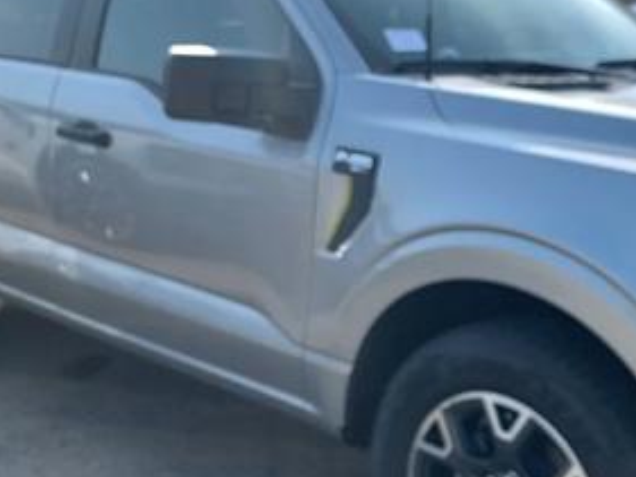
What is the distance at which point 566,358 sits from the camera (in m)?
3.06

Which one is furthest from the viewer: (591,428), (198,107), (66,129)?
(66,129)

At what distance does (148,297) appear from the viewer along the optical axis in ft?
13.8

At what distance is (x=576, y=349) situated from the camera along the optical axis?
3094 millimetres

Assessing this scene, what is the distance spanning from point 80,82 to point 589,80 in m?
1.69

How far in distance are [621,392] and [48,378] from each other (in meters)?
3.23

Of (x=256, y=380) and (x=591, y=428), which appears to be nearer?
(x=591, y=428)

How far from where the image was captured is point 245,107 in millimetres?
3656

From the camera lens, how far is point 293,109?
143 inches

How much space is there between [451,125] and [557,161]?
350 millimetres

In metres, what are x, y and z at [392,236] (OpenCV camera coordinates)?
(0.19, -0.01, 3.39)

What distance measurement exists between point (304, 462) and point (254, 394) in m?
0.90

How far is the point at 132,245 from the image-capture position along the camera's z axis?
13.9 ft

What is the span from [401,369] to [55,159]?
5.42ft

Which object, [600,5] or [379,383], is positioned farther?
[600,5]

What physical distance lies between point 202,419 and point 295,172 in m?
1.77

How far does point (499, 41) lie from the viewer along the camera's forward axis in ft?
13.0

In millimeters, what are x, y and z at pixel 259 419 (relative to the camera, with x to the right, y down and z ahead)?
(-220, 681, 5175)

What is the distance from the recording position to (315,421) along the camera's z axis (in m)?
3.78

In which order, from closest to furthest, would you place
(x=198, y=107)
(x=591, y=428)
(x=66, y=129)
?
(x=591, y=428), (x=198, y=107), (x=66, y=129)

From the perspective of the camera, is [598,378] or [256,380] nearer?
[598,378]

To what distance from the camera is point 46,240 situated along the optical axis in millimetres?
4663

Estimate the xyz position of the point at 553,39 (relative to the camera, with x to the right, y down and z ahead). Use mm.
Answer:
(710, -601, 4098)
